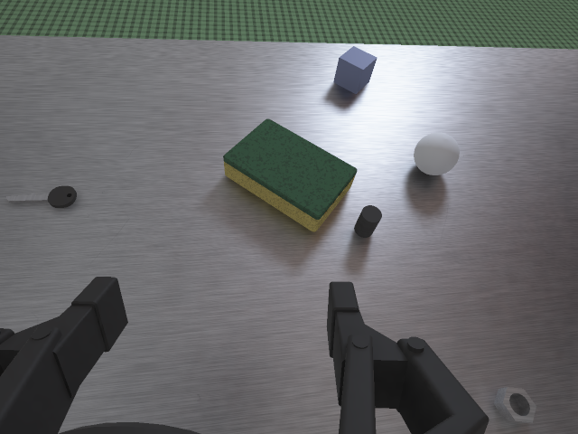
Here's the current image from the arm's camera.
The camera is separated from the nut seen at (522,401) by 8.9 inches.
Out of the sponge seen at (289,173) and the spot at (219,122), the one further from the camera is the spot at (219,122).
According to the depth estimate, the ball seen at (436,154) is 12.0 inches from the camera.
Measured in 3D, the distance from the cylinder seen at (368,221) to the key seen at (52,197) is 10.1 inches.
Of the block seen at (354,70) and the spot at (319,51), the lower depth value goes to the block seen at (354,70).
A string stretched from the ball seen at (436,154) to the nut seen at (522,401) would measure 7.7 inches.
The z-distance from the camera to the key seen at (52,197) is 11.0 inches.
